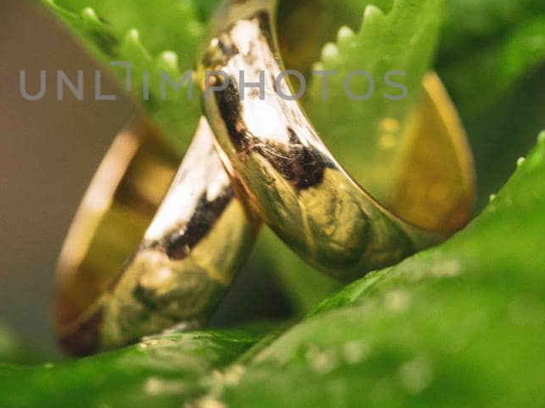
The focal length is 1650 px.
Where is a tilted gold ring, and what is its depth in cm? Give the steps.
Location: (304, 156)
Edge pixels: (212, 18), (419, 247)
Size in the image = sqrt((419 - 212)**2 + (247 - 18)**2) = 309 px
Real size ~ 1.9 cm
Depth = focal length * real size / size in the image = 1650 * 1.9 / 309 = 10.1 cm
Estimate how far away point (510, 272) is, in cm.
7.9
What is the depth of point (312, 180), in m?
0.10
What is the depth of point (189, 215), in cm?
10.5
